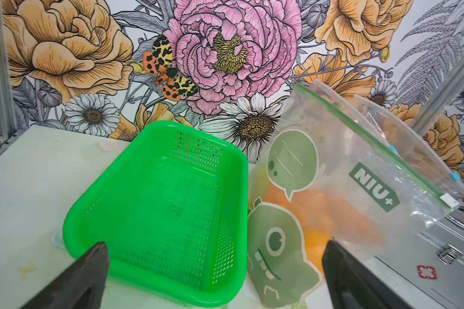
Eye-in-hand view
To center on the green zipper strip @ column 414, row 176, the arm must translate right.
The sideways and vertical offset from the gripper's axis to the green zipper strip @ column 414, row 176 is 249 millimeters to the right and 85 millimeters down.
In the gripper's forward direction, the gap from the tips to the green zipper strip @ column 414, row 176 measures 161 millimeters.
